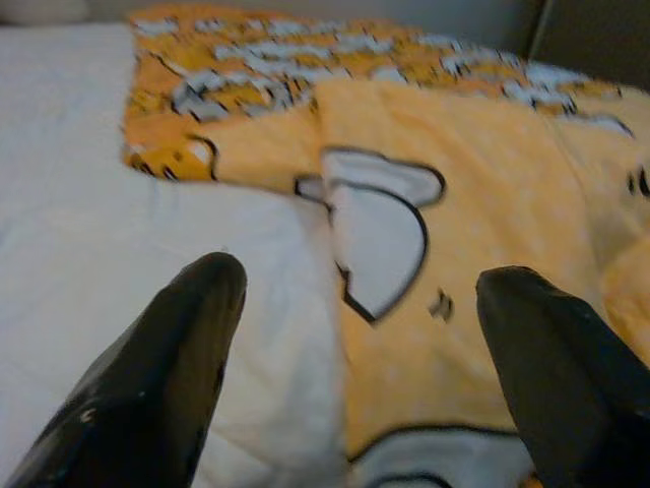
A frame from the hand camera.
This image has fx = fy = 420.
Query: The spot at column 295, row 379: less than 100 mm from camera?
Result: no
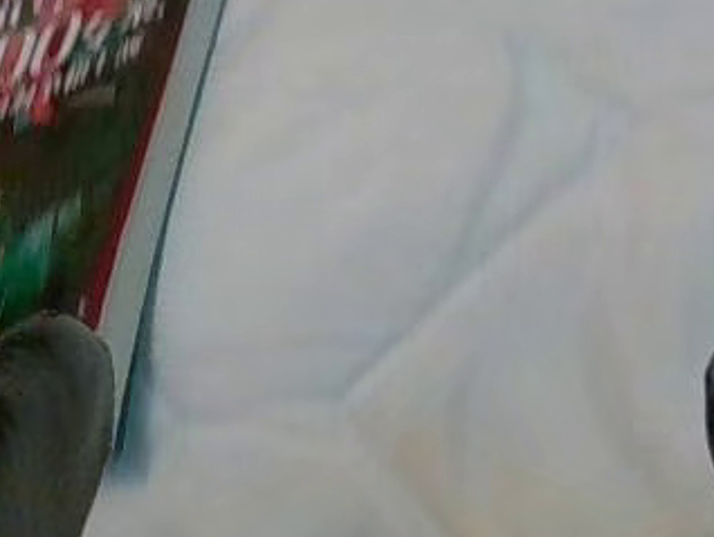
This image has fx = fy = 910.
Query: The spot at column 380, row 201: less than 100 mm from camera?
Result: no
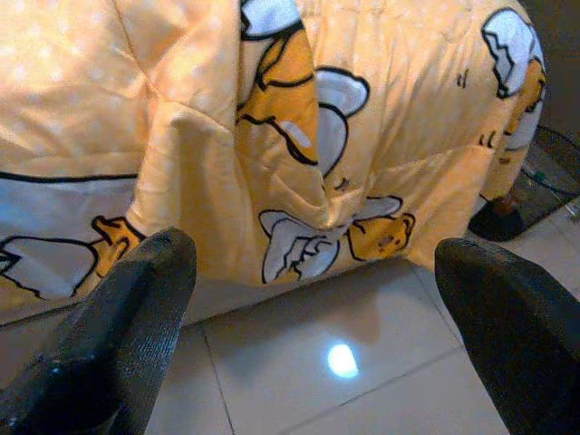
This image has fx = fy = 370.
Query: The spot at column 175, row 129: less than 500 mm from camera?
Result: yes
